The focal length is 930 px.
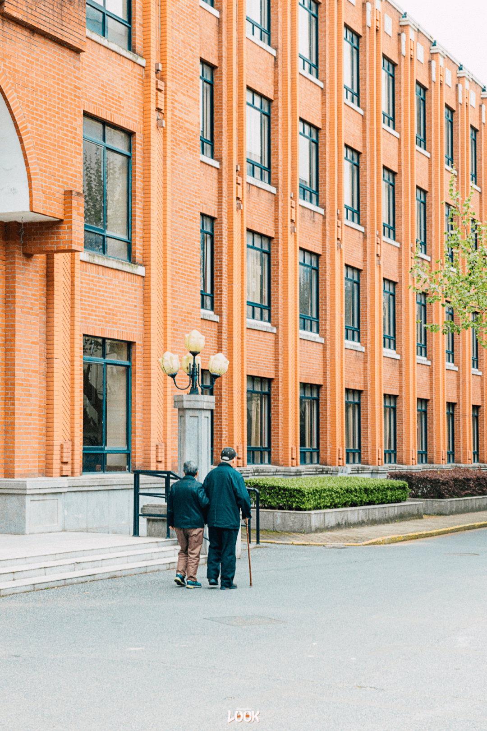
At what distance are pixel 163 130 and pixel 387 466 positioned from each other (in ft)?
51.2

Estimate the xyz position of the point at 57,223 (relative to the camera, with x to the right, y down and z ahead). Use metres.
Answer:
(-3.41, -2.61, 17.03)

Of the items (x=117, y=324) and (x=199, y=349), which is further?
(x=117, y=324)

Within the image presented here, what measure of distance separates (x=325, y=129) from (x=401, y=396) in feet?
34.4

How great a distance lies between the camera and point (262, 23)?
1055 inches

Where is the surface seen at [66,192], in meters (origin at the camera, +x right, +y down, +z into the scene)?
(-3.24, -3.18, 17.05)

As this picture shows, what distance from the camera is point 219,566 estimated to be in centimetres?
1325

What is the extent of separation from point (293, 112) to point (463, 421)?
17.7 meters

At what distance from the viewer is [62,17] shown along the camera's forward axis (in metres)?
17.2

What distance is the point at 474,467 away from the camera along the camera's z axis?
40094mm

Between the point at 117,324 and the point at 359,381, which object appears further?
the point at 359,381

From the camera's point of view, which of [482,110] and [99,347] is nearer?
[99,347]

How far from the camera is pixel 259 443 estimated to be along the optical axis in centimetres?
2600

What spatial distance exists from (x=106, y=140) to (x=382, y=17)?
17.2m

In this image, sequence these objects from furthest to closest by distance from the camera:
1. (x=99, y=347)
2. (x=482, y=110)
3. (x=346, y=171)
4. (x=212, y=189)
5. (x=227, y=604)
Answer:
1. (x=482, y=110)
2. (x=346, y=171)
3. (x=212, y=189)
4. (x=99, y=347)
5. (x=227, y=604)

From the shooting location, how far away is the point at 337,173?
29844mm

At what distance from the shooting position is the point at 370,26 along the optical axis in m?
32.4

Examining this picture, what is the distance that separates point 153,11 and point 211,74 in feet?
11.8

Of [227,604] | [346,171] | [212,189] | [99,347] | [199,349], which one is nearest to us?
[227,604]

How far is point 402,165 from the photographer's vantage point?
34.7m

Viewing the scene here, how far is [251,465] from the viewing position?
83.5 feet

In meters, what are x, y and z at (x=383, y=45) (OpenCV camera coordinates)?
(5.04, -11.56, 33.56)

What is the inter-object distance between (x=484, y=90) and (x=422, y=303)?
12401 millimetres
